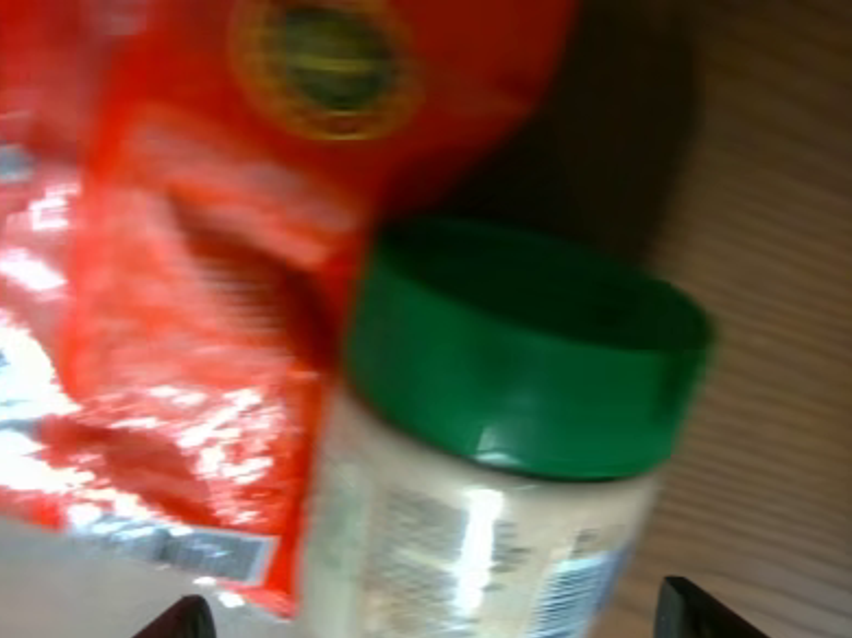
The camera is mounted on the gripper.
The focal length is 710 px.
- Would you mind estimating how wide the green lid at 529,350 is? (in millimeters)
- 59 millimeters
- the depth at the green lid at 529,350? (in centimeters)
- 10.9 centimeters
